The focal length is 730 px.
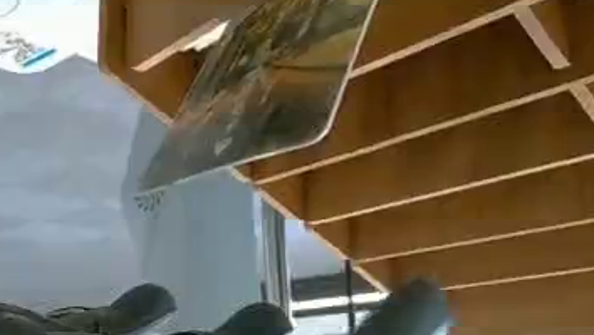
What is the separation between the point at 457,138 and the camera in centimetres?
21.2

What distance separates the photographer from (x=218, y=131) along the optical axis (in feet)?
0.459

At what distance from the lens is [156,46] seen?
0.190 m

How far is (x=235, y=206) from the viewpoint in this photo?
4.776 feet

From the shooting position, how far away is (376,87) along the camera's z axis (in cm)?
20.6

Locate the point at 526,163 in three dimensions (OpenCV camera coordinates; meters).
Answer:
(0.060, -0.001, 0.197)

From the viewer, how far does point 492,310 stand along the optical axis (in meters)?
0.273

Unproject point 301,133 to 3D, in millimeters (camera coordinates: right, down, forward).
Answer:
(0, -5, 116)

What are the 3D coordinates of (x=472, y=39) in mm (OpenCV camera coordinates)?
(44, -33, 188)

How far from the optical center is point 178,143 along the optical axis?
15.2 centimetres

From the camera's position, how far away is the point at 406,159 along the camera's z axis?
0.222 m

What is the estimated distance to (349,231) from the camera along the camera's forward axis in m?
0.258

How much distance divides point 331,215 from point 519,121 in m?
0.067
